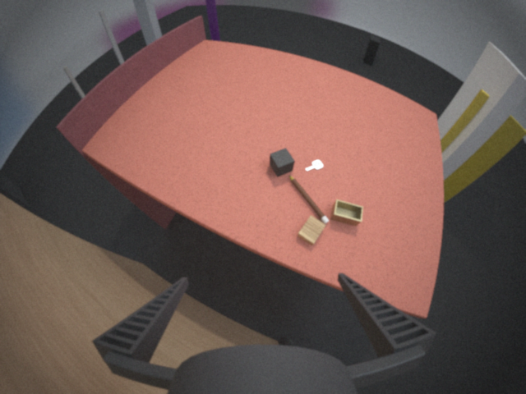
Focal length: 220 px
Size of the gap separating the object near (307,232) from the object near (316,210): 6 mm
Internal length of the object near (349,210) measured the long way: 60 mm
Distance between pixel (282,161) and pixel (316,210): 136 mm
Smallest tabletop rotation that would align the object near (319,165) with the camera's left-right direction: 26°
